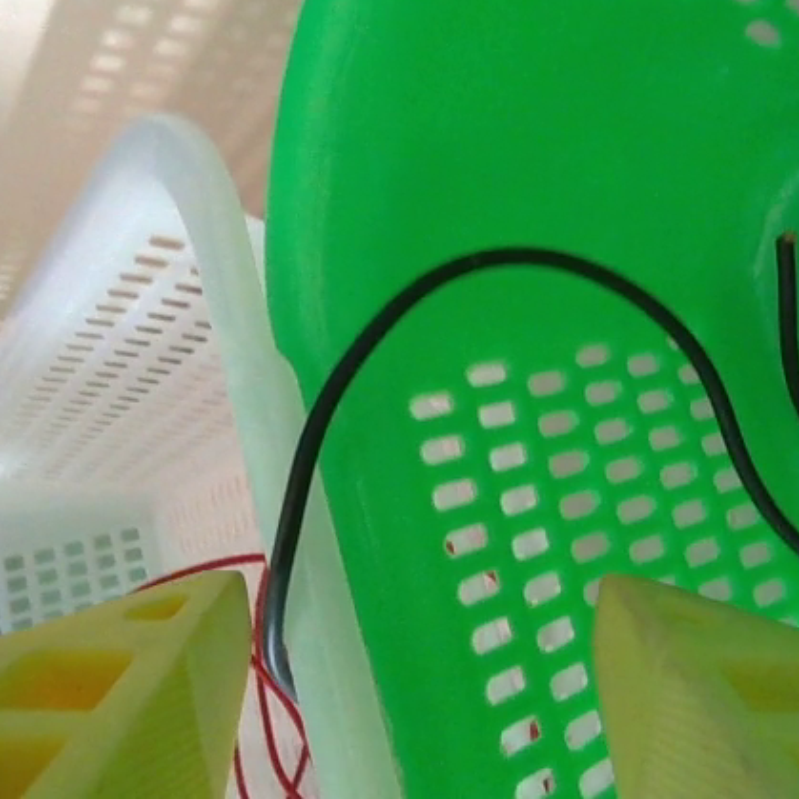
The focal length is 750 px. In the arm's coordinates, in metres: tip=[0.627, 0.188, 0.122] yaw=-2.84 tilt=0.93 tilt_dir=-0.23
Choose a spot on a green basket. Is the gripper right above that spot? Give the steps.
Green basket: pixel (655, 79)
Spot straight below the gripper: (685, 518)
Gap right in the image ~ -0.002 m
Gap up in the image ~ 0.076 m
Image right, in the arm's axes = (cos(yaw), sin(yaw)) = (cos(-2.84), sin(-2.84)) = (-0.955, -0.297)
Image up, in the arm's axes = (-sin(yaw), cos(yaw)) = (0.297, -0.955)
Move = gap right * image right + gap up * image up = -0.002 * (-0.955, -0.297) + 0.076 * (0.297, -0.955) = (0.024, -0.072) m
New position = tip + move = (0.627, 0.188) + (0.024, -0.072) = (0.651, 0.116) m
Distance to move = sqrt(0.024**2 + (-0.072)**2) = 0.076 m
Lined up (within 0.02 m)? 0.076 >= 0.02, so no
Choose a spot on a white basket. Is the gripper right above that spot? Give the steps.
White basket: pixel (92, 470)
Spot straight below the gripper: (685, 518)
Gap right in the image ~ -0.299 m
Gap up in the image ~ -0.042 m, ignoring height (the point only appears above the landing spot because of the viewpoint)
Image right, in the arm's axes = (cos(yaw), sin(yaw)) = (cos(-2.84), sin(-2.84)) = (-0.955, -0.297)
Image up, in the arm's axes = (-sin(yaw), cos(yaw)) = (0.297, -0.955)
Move = gap right * image right + gap up * image up = -0.299 * (-0.955, -0.297) + (-0.042) * (0.297, -0.955) = (0.273, 0.129) m
New position = tip + move = (0.627, 0.188) + (0.273, 0.129) = (0.900, 0.317) m
Distance to move = sqrt(0.273**2 + 0.129**2) = 0.302 m
Lined up (within 0.02 m)? 0.302 >= 0.02, so no
